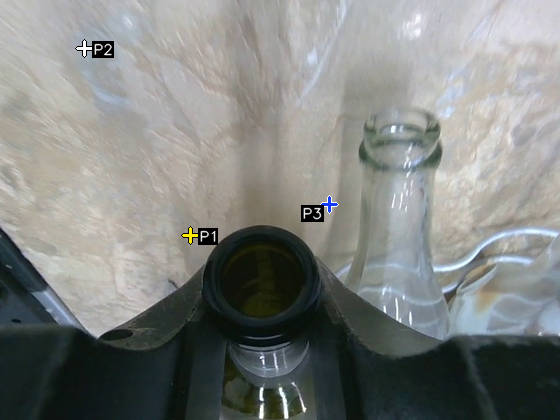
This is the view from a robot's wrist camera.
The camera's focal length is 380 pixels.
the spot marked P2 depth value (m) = 0.136
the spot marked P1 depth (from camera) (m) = 0.225
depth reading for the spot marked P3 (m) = 0.217
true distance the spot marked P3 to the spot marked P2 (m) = 0.139
